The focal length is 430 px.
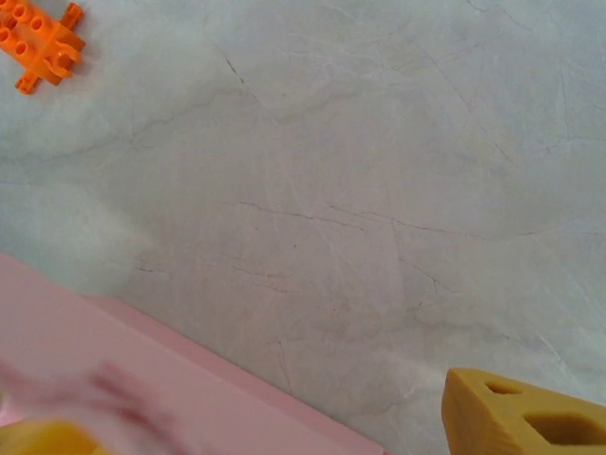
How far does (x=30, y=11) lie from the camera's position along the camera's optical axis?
0.239m

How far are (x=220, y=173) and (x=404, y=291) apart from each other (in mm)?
108

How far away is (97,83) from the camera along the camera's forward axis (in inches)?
9.70

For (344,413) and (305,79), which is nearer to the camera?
(344,413)

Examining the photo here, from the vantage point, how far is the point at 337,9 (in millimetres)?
214

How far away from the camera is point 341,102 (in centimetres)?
20.6

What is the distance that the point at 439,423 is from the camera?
0.175 meters

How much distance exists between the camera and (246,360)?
0.200 m

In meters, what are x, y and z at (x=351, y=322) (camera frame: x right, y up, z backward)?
(0.022, -0.043, -0.190)

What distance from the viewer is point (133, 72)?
0.241 metres

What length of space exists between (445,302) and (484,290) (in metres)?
0.017

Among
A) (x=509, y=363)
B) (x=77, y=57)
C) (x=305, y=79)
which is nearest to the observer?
(x=509, y=363)

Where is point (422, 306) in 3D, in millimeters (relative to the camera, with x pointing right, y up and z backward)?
(52, -34, -183)

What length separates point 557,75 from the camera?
0.597 feet

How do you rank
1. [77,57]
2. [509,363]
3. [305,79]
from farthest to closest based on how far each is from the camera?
[77,57], [305,79], [509,363]

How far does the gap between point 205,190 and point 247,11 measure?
3.89 inches

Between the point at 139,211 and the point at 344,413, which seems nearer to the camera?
the point at 344,413

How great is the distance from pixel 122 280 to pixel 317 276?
0.105 meters

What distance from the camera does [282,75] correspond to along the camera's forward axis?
0.217 metres

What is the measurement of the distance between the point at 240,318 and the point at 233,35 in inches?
5.82

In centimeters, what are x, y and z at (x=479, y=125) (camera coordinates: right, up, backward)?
(7.8, 4.5, -18.8)

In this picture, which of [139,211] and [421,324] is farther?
[139,211]

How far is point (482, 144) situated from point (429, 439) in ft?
0.423
